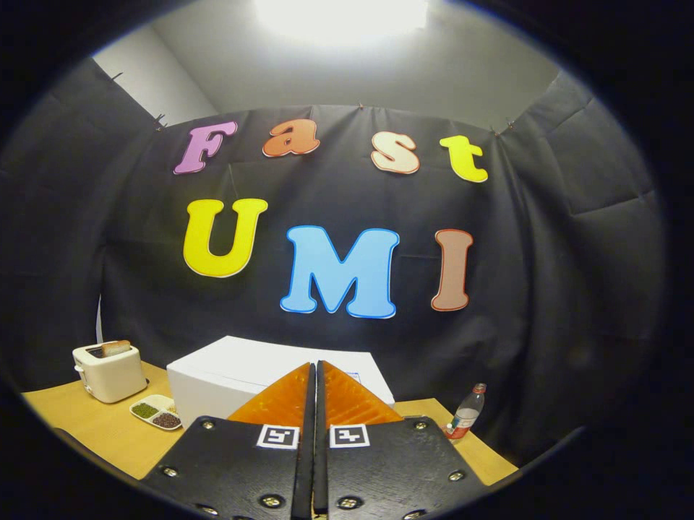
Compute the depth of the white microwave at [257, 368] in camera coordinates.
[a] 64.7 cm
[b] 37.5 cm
[b] 37.5 cm
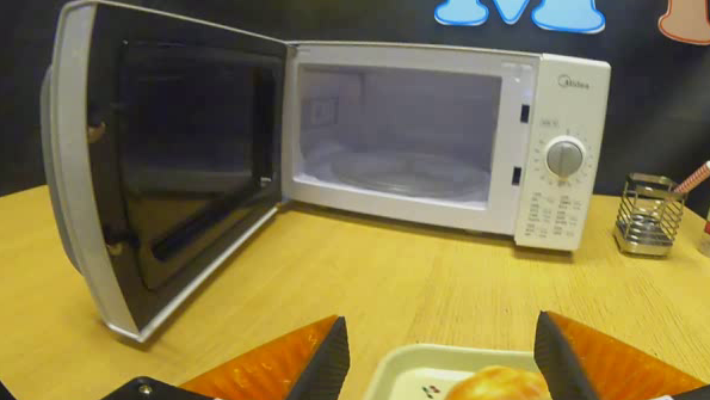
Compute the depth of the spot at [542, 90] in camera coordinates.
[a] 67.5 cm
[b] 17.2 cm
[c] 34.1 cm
[c] 34.1 cm
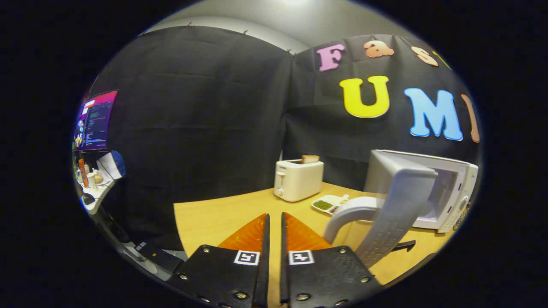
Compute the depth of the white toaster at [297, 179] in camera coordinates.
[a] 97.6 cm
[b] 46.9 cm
[b] 46.9 cm
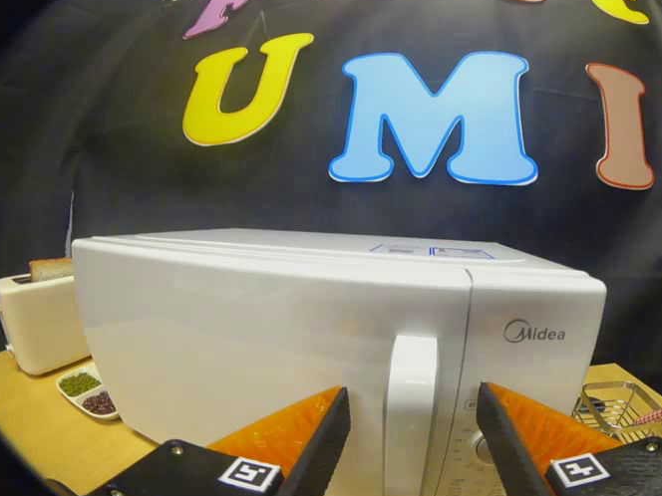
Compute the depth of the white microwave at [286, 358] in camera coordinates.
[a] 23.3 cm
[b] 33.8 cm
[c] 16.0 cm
[c] 16.0 cm
